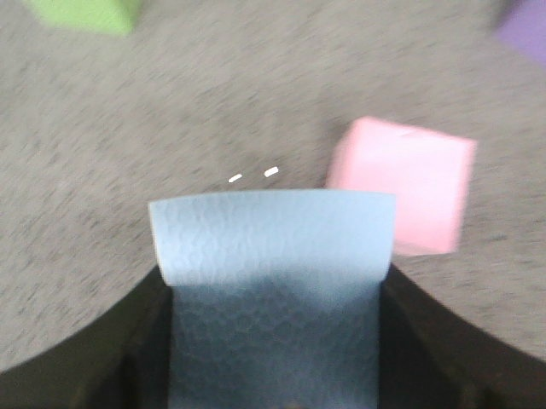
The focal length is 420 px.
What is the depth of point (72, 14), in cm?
27.9
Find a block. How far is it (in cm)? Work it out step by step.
Pixel: (107, 16)
Endpoints: (40, 17), (136, 17)
Size in the image = 136 - 40 = 96 px
Physical size ~ 6.4 cm
Depth = focal length * physical size / size in the image = 420 * 6.4 / 96 = 28.0 cm
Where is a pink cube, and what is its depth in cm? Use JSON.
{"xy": [421, 165], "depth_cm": 22.0}
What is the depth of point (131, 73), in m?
0.290
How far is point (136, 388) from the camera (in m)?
0.074
